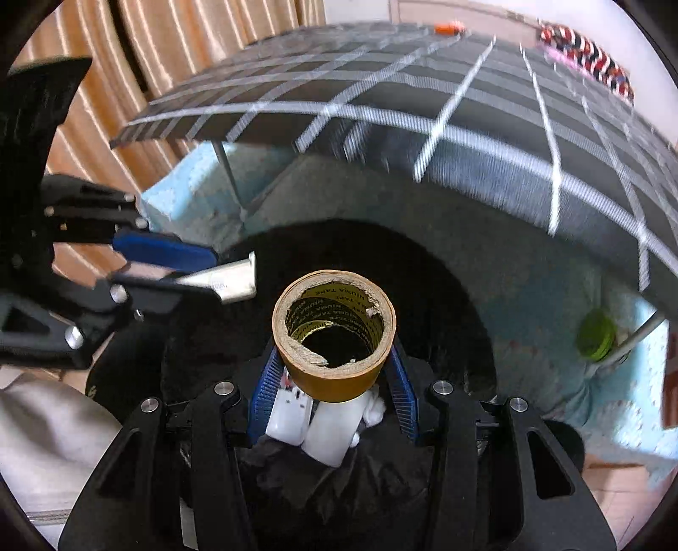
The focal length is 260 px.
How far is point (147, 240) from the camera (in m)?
0.118
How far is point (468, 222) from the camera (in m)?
0.355
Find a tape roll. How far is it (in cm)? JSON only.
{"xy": [368, 303], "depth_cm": 10.6}
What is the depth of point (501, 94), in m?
0.096
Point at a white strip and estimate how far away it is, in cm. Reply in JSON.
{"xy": [422, 161], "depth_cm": 7.5}
